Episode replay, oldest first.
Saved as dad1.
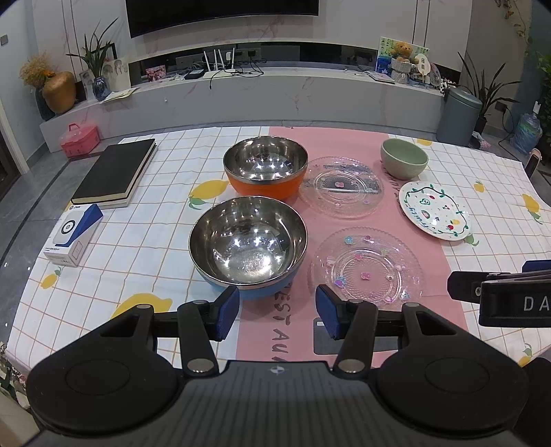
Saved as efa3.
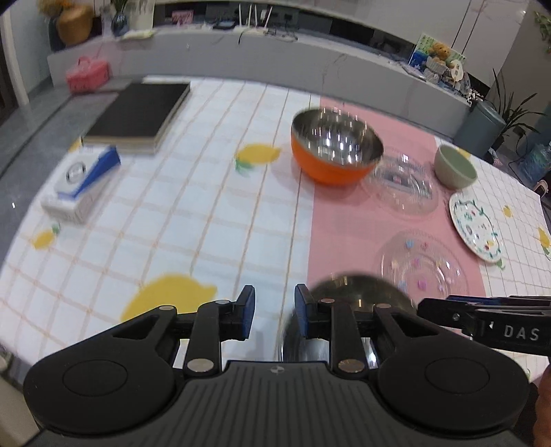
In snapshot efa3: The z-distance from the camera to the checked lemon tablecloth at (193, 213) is 29.7 cm.
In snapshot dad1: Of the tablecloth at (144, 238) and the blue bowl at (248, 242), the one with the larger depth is the tablecloth.
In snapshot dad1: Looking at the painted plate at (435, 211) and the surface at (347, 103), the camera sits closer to the painted plate at (435, 211).
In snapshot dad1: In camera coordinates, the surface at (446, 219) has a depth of 37.9 cm.
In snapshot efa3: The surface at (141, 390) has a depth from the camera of 4.5 cm.
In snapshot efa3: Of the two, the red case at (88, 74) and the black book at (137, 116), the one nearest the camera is the black book.
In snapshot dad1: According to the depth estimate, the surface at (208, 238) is 29.4 cm from the camera.
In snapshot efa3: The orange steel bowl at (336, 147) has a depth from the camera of 35.1 cm.
